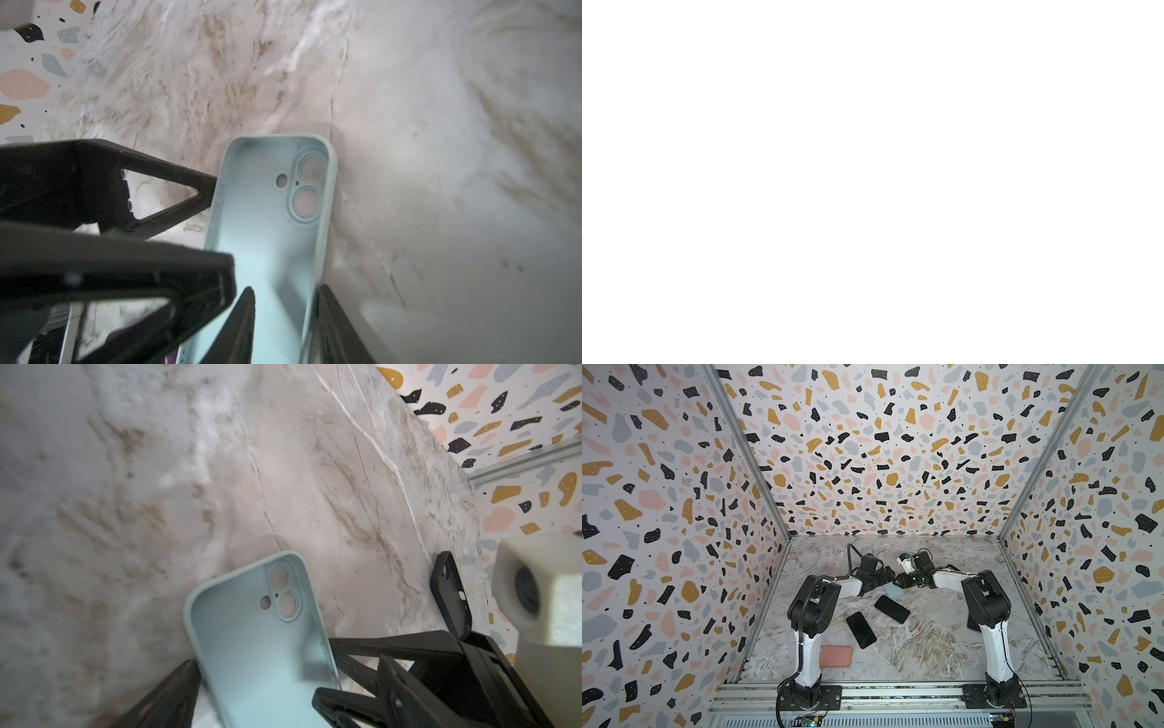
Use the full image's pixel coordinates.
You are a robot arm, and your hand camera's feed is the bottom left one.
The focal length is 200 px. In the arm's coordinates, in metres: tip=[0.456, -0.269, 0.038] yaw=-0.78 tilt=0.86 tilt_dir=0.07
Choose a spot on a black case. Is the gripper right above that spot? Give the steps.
Black case: at (450, 594)
Spot straight below the gripper: (254, 657)
Offset right in the picture ~ 0.330 m
Offset up in the picture ~ 0.024 m
Picture right, in the arm's axes = (cos(yaw), sin(yaw)) = (cos(-0.78), sin(-0.78)) = (0.711, -0.703)
Picture up, in the arm's axes = (-sin(yaw), cos(yaw)) = (0.703, 0.711)
Move = offset right * picture right + offset up * picture up = 0.330 * (0.711, -0.703) + 0.024 * (0.703, 0.711) = (0.252, -0.215) m
Target = tip + move = (0.456, -0.269) + (0.252, -0.215) = (0.708, -0.484) m
Distance to move = sqrt(0.252**2 + (-0.215)**2) = 0.331 m
Lined up (within 0.02 m)? 0.331 >= 0.02, so no
